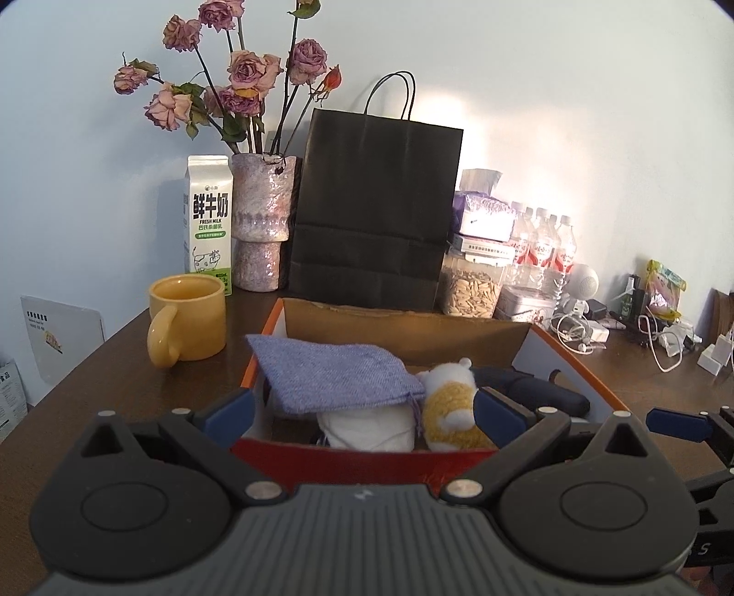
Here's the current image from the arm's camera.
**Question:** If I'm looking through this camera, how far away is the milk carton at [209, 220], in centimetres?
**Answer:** 48.3 cm.

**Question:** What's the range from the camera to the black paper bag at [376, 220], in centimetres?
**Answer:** 54.6 cm.

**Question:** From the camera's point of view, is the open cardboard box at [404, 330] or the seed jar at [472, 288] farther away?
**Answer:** The seed jar.

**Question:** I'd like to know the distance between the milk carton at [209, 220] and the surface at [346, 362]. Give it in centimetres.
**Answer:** 34.5 cm.

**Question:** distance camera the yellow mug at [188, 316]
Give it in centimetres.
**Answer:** 33.2 cm.

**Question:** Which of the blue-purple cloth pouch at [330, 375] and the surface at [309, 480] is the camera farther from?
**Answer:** The blue-purple cloth pouch at [330, 375].

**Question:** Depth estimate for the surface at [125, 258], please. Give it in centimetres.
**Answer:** 66.6 cm.

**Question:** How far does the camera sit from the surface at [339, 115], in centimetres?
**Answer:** 49.7 cm.

